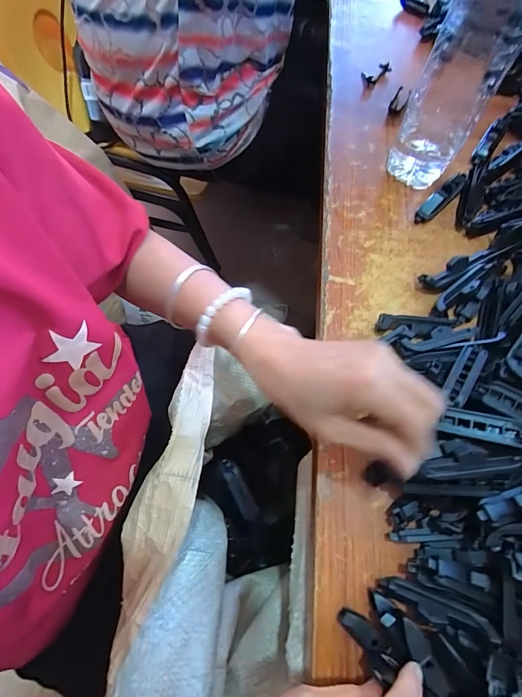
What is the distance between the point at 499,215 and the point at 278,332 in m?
0.285

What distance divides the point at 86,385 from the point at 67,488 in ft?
0.308

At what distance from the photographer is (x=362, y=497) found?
28.3cm

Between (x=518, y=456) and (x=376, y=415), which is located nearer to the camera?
(x=376, y=415)

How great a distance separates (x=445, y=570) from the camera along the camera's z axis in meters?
0.239

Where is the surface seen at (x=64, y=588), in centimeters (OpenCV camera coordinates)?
(-15.9, 19.4, 27.9)

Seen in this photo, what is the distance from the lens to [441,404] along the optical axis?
20.6 centimetres

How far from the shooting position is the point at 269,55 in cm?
51.6

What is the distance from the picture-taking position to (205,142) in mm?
532

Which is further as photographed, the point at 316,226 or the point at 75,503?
the point at 316,226

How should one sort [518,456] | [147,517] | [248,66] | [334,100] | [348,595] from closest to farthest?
[518,456], [348,595], [147,517], [334,100], [248,66]

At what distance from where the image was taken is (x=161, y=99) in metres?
0.489

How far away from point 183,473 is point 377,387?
0.194 m

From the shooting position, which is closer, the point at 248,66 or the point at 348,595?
the point at 348,595

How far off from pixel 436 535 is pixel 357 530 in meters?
0.057

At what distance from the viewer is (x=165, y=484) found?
29.6 centimetres

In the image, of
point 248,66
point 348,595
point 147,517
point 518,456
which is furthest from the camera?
point 248,66

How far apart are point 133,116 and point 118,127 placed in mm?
57

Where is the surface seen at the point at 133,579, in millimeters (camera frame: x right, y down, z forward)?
(-108, 195, 292)

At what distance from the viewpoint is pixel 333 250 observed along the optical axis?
0.363 metres

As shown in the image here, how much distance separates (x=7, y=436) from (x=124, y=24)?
1.649 feet

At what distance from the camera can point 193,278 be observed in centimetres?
27.9

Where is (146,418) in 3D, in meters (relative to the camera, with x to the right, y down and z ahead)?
(-0.099, 0.061, 0.298)
